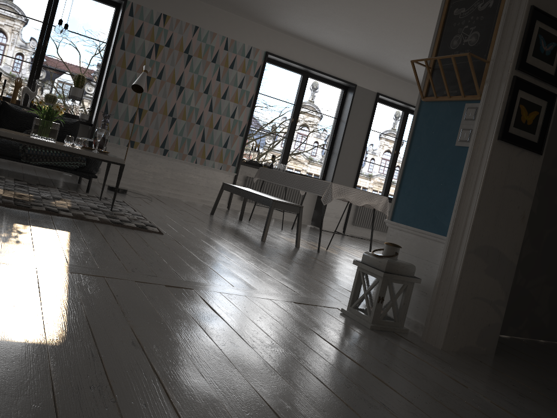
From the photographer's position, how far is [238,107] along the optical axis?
27.4 feet

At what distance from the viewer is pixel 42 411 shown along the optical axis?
131cm

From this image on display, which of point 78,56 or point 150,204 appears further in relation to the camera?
point 78,56

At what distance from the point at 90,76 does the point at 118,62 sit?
3118 cm

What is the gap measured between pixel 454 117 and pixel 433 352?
137 cm

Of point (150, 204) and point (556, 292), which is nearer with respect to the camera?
point (556, 292)

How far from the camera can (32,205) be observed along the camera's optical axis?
4055mm

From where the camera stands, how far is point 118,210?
499 cm

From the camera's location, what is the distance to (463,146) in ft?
10.1

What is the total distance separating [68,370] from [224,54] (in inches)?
282

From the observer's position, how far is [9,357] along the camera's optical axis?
1.53m

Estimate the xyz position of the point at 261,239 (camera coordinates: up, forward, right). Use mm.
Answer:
(-321, 5644, -179)

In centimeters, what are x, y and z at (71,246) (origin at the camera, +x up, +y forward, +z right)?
(-22, 312, -122)

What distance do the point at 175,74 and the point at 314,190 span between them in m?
3.18

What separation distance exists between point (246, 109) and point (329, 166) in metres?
1.95

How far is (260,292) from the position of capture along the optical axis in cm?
318

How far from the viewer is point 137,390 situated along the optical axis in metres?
1.55

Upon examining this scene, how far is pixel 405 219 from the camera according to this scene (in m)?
3.41

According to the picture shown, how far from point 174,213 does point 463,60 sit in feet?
12.8

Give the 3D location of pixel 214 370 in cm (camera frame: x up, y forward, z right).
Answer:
(-55, 183, -22)

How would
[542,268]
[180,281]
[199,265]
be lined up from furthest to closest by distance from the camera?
1. [542,268]
2. [199,265]
3. [180,281]

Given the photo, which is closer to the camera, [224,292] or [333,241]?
[224,292]

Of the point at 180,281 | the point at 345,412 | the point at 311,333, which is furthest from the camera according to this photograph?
the point at 180,281
